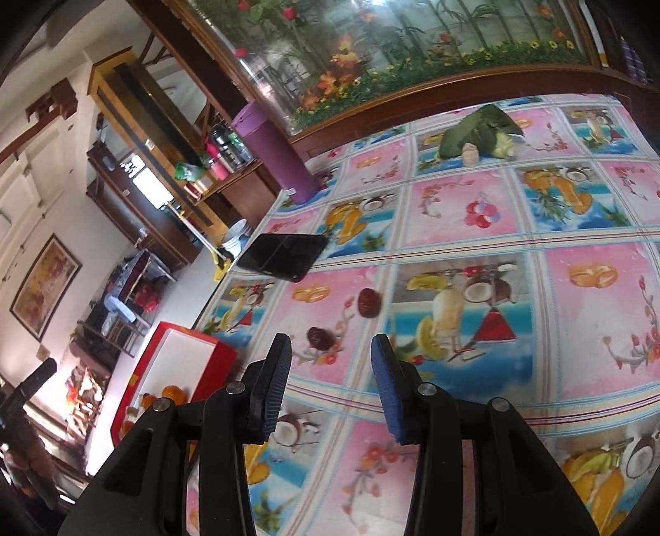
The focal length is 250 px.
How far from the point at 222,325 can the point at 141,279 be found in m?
4.228

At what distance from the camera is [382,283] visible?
241 mm

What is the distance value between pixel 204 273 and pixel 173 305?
636 millimetres

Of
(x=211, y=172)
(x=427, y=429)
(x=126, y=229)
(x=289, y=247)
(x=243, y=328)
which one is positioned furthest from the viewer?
(x=126, y=229)

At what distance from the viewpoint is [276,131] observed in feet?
1.306

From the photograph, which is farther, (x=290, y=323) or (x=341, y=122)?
(x=341, y=122)

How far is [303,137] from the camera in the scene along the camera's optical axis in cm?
124.1

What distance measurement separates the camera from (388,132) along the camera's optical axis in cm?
44.4

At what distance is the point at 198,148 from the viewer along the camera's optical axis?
177.9cm

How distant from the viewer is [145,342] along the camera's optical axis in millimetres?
2615

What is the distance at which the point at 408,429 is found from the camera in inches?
2.52

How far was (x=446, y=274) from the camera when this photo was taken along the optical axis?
206mm

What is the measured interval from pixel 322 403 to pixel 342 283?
12.8cm

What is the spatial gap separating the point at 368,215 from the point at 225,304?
0.257m

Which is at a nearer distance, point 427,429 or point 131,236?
point 427,429

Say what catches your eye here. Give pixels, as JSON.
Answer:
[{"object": "fruit-print desk", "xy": [578, 338]}]

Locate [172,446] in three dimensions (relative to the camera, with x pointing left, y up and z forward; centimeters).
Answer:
(4.5, -4.9, 5.0)

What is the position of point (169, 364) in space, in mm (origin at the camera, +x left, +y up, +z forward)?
(257, -144, 335)
